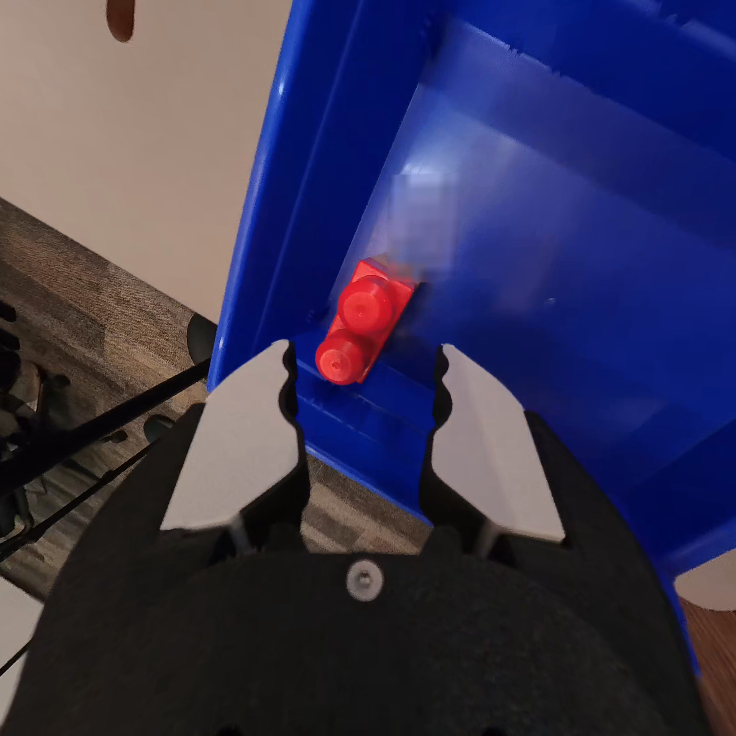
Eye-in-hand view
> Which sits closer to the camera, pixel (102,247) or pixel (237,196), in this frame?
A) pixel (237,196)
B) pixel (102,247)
A)
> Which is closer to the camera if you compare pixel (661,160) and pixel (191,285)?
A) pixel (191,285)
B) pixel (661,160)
B)
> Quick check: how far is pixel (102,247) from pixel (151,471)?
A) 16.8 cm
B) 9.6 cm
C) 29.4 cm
C)
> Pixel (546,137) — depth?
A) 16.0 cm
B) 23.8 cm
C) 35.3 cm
A)
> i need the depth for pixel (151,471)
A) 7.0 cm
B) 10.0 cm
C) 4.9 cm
A)
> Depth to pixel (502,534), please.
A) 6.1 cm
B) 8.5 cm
A)
